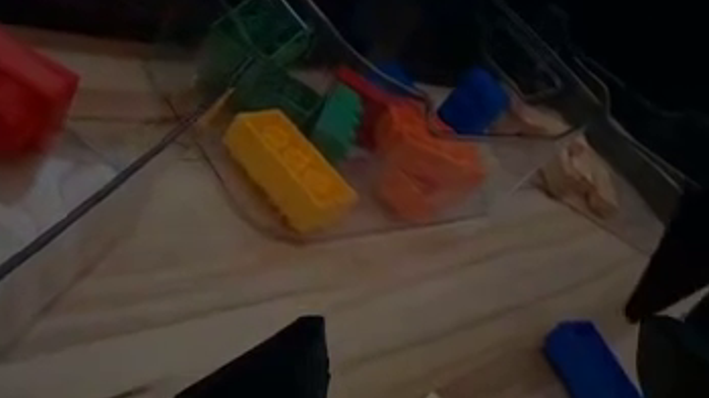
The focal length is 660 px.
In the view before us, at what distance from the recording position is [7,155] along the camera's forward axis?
0.286 metres

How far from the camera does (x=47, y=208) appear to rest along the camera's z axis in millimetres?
283

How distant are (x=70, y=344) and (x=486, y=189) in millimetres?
297

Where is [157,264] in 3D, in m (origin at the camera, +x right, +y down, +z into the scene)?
(-0.083, 0.028, 0.291)

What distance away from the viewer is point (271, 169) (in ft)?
1.113

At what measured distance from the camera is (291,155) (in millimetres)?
346

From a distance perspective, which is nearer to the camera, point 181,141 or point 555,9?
point 181,141

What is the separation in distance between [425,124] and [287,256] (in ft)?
0.358

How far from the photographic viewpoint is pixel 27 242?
0.265m

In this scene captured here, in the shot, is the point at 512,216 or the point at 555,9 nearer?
the point at 512,216

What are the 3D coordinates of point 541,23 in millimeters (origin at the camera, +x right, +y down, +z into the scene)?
(185, -174, 643)

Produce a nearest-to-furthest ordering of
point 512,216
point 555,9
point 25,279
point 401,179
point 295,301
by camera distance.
1. point 25,279
2. point 295,301
3. point 401,179
4. point 512,216
5. point 555,9

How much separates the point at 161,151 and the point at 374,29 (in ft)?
0.718

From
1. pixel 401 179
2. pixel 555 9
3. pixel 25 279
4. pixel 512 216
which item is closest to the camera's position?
pixel 25 279

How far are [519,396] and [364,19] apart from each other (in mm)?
288

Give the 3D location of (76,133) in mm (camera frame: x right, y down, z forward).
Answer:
(-128, -30, 322)

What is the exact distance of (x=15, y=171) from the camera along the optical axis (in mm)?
288

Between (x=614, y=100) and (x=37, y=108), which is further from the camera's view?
(x=614, y=100)

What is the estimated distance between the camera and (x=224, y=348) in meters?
0.276

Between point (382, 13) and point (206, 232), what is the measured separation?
0.251 meters

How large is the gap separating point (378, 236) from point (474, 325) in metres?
0.078

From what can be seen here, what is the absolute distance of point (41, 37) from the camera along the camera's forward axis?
0.357 m

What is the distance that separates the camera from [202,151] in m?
0.361
